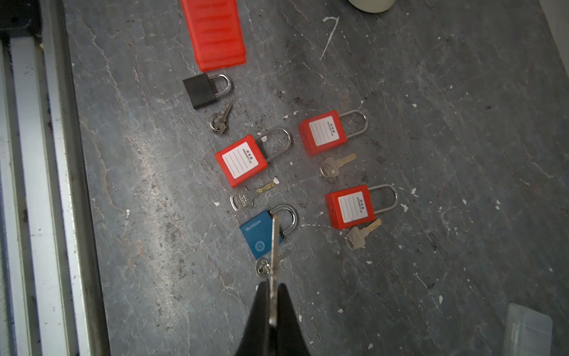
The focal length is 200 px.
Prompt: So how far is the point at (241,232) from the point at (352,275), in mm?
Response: 138 mm

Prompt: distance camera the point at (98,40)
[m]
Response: 0.230 m

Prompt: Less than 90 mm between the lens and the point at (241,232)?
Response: No

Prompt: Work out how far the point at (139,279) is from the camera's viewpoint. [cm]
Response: 20.4 cm

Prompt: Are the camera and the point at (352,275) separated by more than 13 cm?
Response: Yes

